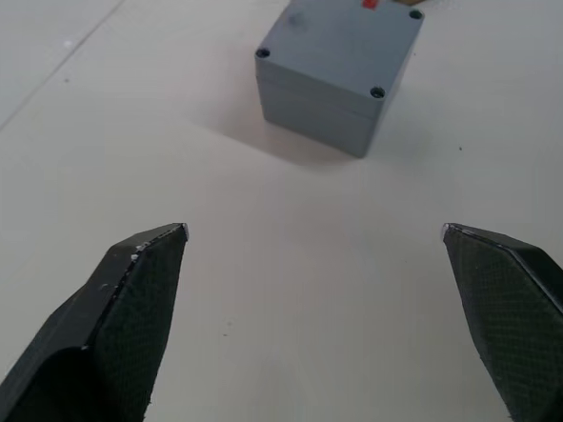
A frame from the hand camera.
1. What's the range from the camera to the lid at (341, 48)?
20.8 centimeters
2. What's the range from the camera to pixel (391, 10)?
22.0 centimeters
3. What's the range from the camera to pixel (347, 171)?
23.8 centimeters
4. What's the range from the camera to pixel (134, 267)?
6.9 centimeters
